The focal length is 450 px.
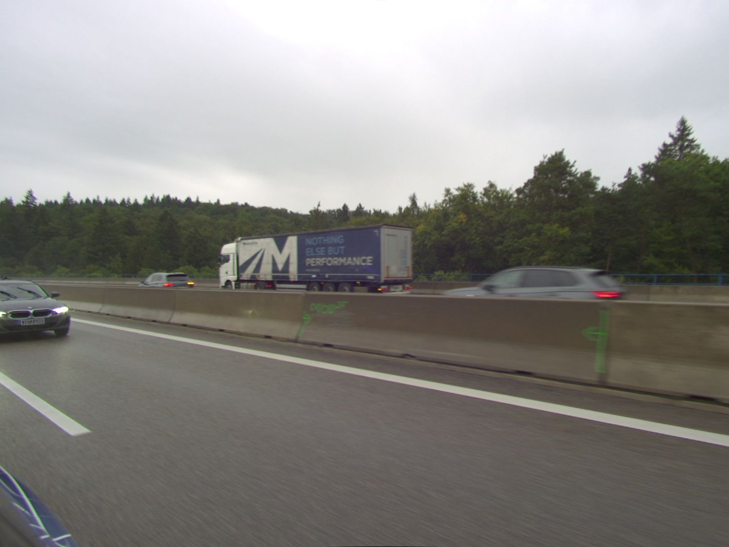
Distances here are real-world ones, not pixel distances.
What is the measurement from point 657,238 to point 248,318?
43.1 metres

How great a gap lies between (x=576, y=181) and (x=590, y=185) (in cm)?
211

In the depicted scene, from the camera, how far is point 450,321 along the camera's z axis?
697 cm

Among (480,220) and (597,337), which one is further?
(480,220)

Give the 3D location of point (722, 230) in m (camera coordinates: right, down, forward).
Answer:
(27.70, -3.24, 33.95)

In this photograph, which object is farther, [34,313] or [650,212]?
[650,212]

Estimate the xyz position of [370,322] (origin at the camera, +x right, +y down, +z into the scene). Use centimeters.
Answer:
(12, 86, 826)

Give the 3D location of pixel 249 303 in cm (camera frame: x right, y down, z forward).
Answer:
(-274, 70, 1102)

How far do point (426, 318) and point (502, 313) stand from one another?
4.41ft

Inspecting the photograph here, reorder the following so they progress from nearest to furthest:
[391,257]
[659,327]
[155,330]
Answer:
[659,327] < [155,330] < [391,257]

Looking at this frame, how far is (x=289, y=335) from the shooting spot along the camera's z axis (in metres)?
9.68

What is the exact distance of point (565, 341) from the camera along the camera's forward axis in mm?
5760

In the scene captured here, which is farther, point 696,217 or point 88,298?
point 696,217

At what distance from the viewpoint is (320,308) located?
30.2 ft

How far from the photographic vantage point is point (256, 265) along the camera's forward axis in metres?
32.1

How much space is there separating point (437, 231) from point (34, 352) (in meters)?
17.8

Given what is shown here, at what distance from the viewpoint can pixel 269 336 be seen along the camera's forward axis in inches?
397

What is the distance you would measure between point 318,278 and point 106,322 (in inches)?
485

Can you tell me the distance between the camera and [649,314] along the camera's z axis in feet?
16.8

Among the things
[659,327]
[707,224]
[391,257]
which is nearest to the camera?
[659,327]

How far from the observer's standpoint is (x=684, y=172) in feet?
117

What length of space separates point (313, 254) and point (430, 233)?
26.2 feet

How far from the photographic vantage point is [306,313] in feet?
31.3
